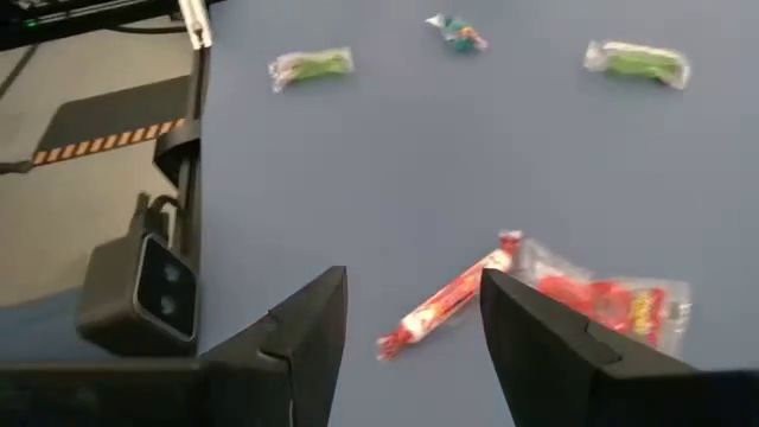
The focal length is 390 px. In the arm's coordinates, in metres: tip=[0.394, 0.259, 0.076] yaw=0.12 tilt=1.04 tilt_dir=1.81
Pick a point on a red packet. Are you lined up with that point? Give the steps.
Red packet: at (605, 301)
Going straight down, the gripper lands at: (441, 367)
Error right in the picture: about 0.077 m
Error up in the picture: about 0.024 m
Picture right, in the arm's axes = (cos(yaw), sin(yaw)) = (cos(0.12), sin(0.12)) = (0.993, 0.120)
Picture up, in the arm's axes = (-sin(yaw), cos(yaw)) = (-0.120, 0.993)
Move = error right * picture right + error up * picture up = 0.077 * (0.993, 0.120) + 0.024 * (-0.120, 0.993) = (0.074, 0.033) m
Goal = tip + move = (0.394, 0.259) + (0.074, 0.033) = (0.468, 0.292) m
Length of the move = sqrt(0.074^2 + 0.033^2) = 0.081 m
Lined up (within 0.02 m)? 0.081 >= 0.02, so no
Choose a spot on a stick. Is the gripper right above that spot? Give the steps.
Stick: at (445, 298)
Going straight down, the gripper lands at: (441, 367)
Error right in the picture: about 0.005 m
Error up in the picture: about 0.028 m
Picture right, in the arm's axes = (cos(yaw), sin(yaw)) = (cos(0.12), sin(0.12)) = (0.993, 0.120)
Picture up, in the arm's axes = (-sin(yaw), cos(yaw)) = (-0.120, 0.993)
Move = error right * picture right + error up * picture up = 0.005 * (0.993, 0.120) + 0.028 * (-0.120, 0.993) = (0.002, 0.028) m
Goal = tip + move = (0.394, 0.259) + (0.002, 0.028) = (0.396, 0.287) m
Length of the move = sqrt(0.002^2 + 0.028^2) = 0.028 m
Lined up (within 0.02 m)? 0.028 >= 0.02, so no
